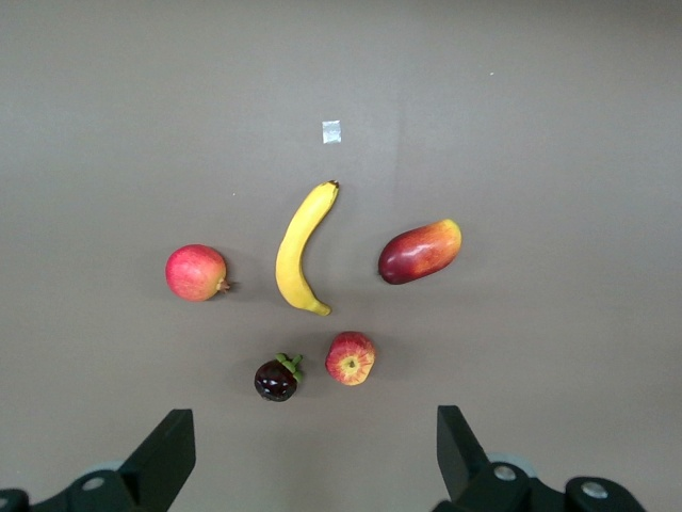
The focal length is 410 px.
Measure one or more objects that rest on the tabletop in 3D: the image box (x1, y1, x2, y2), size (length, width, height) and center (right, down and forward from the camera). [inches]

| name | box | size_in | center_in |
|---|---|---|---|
| red apple | [325, 332, 376, 385] | [2.5, 2.4, 2.5] | [0.5, 5.4, 23.0] |
| yellow banana | [275, 180, 339, 316] | [7.2, 3.0, 1.2] | [-1.9, -0.4, 22.9] |

